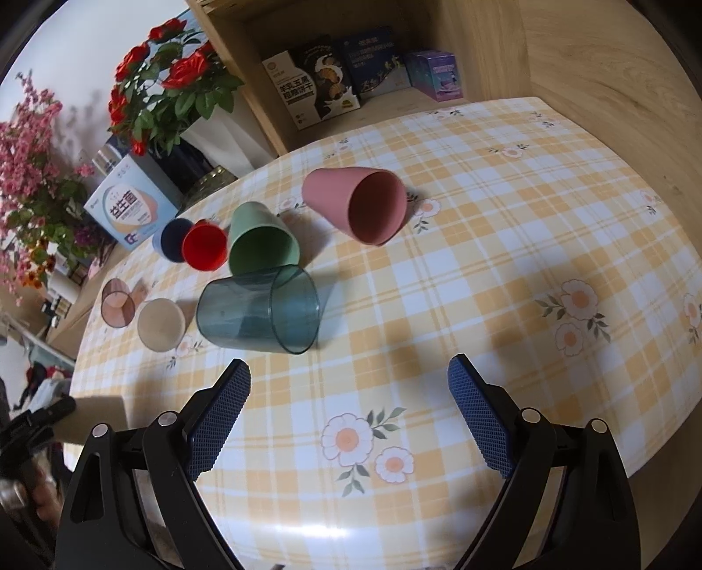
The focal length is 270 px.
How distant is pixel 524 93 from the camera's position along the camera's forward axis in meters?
0.354

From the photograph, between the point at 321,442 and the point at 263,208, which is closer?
the point at 321,442

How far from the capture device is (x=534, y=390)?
144 mm

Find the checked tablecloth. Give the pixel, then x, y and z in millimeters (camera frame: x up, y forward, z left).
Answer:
[505,246], at (41, 212, -142)

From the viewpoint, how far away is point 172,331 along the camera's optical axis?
28.2 cm

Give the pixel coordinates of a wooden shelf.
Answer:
(491,51)

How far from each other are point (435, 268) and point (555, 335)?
4.60 inches

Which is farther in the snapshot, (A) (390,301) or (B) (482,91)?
(B) (482,91)

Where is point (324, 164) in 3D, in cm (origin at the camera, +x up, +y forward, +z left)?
(20.2, 39.7, 3.4)

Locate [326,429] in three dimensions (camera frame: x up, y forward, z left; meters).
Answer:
(-0.101, 0.181, 0.014)

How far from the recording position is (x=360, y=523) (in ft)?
0.437

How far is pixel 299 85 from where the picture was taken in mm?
505

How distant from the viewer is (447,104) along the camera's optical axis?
458mm

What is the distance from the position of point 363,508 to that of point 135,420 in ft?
1.014

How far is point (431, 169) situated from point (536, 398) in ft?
0.911

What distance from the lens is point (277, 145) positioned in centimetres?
44.5

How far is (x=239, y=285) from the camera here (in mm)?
197

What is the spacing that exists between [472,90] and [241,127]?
0.473 m

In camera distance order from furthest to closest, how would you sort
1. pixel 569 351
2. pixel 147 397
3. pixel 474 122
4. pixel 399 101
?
pixel 399 101 → pixel 474 122 → pixel 147 397 → pixel 569 351
